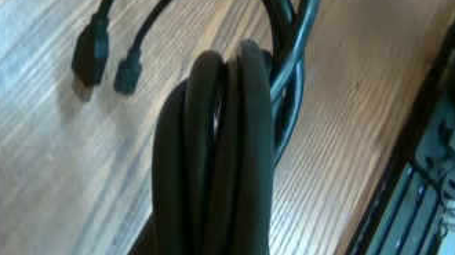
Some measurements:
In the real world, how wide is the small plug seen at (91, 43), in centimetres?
around 2.1 centimetres
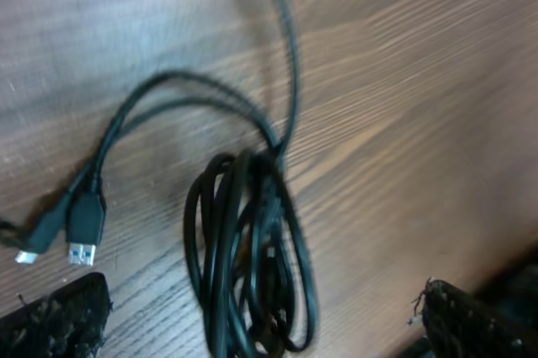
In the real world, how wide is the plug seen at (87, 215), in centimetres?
around 1.6 centimetres
